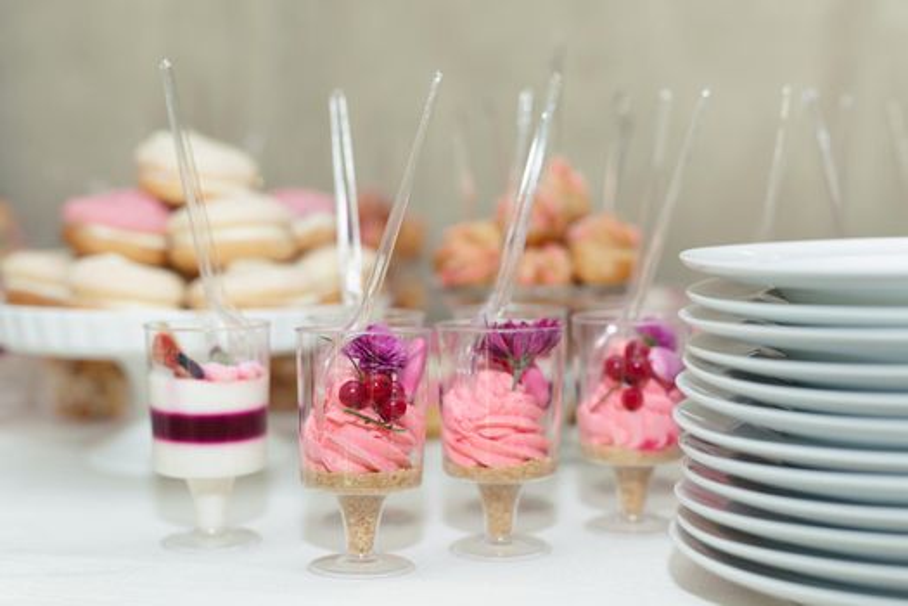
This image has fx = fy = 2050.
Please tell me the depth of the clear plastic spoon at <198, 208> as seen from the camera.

0.847 meters

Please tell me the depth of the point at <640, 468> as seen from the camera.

0.842 meters

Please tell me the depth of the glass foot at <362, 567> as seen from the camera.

0.774 meters

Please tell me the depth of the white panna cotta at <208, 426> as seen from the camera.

0.812 meters

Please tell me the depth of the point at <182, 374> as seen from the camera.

0.814 meters

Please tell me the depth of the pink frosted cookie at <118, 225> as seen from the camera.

0.957 meters

